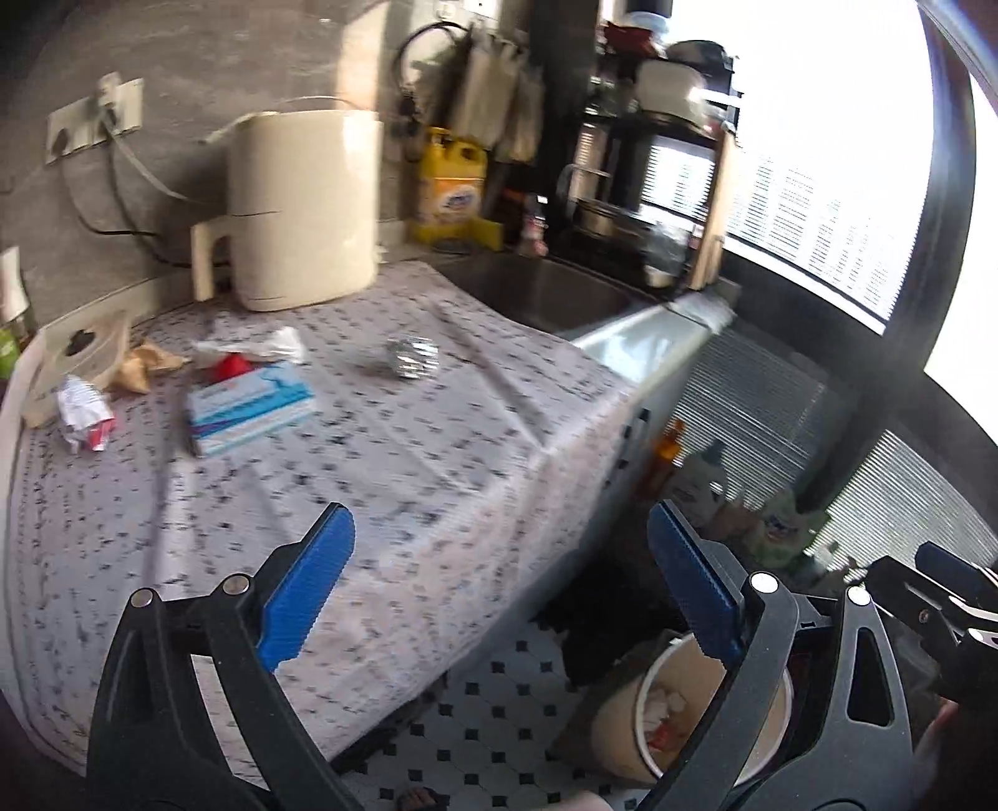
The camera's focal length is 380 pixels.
Q1. If the camera's view of one object were obstructed by the other after lining them up, which would be doing the obstructing, the yellow detergent jug or the foil ball?
A1. The foil ball

Q2. If this photo were mirrored by mistake, on which side of the cream kettle would the yellow detergent jug appear, left or right?
A2. Left

Q3. Would 'it's to the right of the cream kettle' be a correct hint for locating the yellow detergent jug in this photo?
A3. Yes

Q4. If y coordinates were measured upward from the bottom edge of the photo, which of the foil ball or the cream kettle would have the larger y?
A4. The cream kettle

Q5. After turning the picture upside down, would the foil ball end up nearer the bottom edge than the cream kettle?
A5. No

Q6. Scanned at equal distance, which of the cream kettle or the foil ball would fill fewer pixels of a time-of-flight sensor's image?
A6. The foil ball

